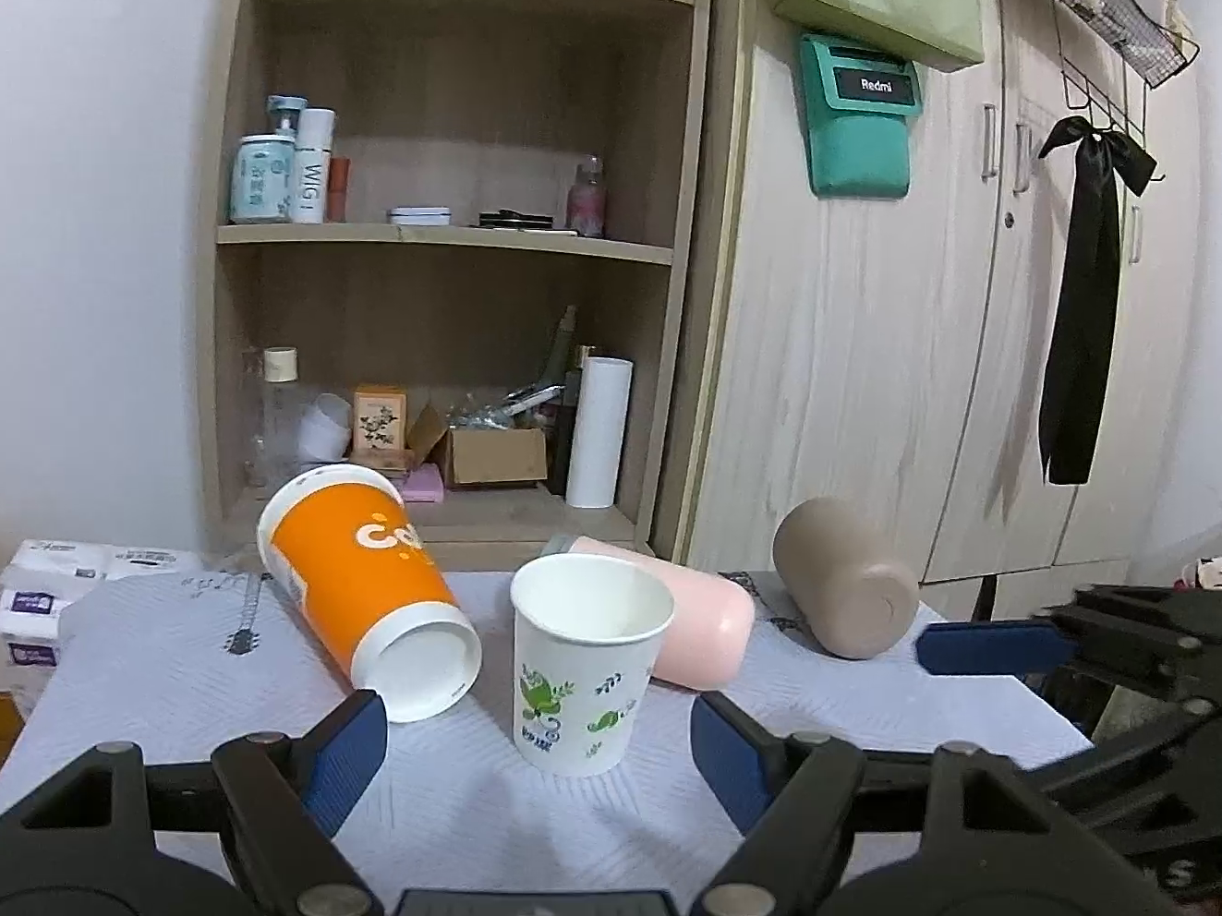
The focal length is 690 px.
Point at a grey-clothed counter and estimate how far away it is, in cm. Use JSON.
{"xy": [173, 647], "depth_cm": 33.7}
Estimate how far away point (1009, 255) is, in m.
0.671
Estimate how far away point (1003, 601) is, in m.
0.940
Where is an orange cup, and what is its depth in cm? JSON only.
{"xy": [369, 601], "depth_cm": 30.1}
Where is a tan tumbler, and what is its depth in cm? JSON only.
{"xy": [847, 578], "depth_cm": 37.8}
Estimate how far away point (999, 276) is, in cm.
68.1
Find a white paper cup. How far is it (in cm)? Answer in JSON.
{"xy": [586, 677], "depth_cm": 26.0}
